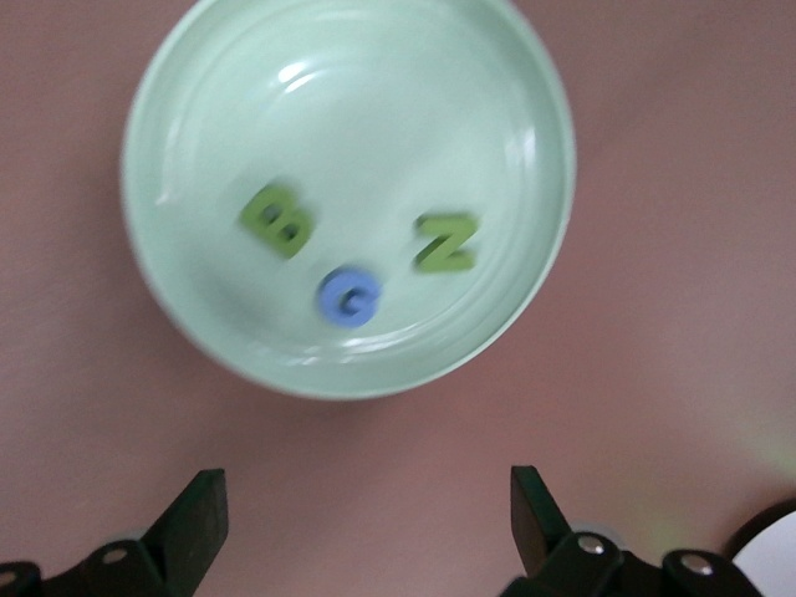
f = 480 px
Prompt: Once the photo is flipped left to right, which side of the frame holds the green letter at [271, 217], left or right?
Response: Right.

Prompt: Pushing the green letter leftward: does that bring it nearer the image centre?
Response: No.

